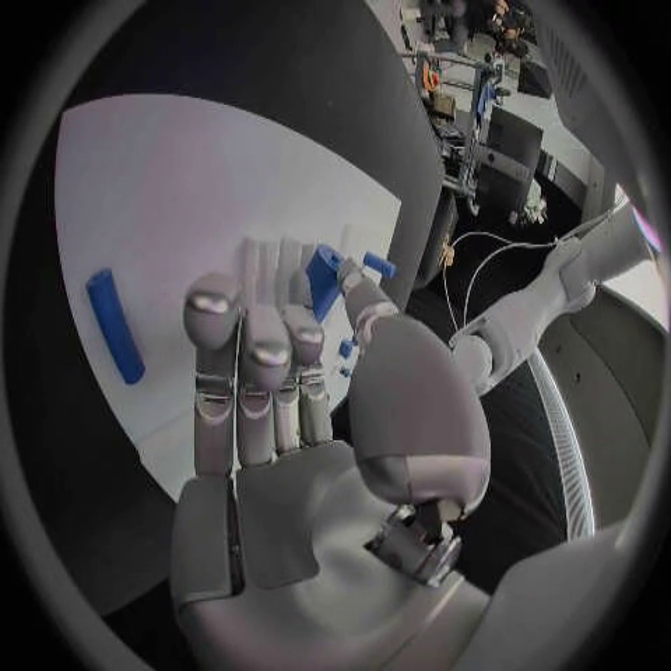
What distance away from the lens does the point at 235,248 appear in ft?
0.368

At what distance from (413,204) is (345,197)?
25.9 centimetres

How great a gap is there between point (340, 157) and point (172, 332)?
18.4 cm

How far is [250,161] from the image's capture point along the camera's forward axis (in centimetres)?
9.3

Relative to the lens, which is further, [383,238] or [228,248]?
[383,238]

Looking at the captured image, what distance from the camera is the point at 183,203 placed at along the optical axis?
0.074m

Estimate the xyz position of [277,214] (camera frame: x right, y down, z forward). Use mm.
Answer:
(-40, -72, 127)

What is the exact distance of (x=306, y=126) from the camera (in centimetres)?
11.1

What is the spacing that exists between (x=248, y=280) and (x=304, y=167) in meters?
0.084

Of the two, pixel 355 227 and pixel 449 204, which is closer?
pixel 355 227

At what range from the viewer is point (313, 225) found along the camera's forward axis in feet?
0.526

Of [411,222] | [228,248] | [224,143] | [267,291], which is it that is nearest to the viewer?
[224,143]

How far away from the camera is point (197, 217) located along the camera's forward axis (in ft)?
0.275

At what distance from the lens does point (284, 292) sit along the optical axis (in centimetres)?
16.6

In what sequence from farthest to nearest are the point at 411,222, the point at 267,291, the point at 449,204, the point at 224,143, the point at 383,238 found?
1. the point at 449,204
2. the point at 411,222
3. the point at 383,238
4. the point at 267,291
5. the point at 224,143

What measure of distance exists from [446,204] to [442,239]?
21.0cm

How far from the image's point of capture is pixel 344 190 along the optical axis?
0.172 metres

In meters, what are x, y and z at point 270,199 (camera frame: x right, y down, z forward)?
(-0.043, -0.077, 0.117)

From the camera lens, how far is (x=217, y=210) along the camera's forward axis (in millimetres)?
91

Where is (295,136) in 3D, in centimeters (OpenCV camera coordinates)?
(-2.6, -11.7, 10.7)

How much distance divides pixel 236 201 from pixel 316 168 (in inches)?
2.95

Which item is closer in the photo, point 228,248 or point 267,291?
point 228,248
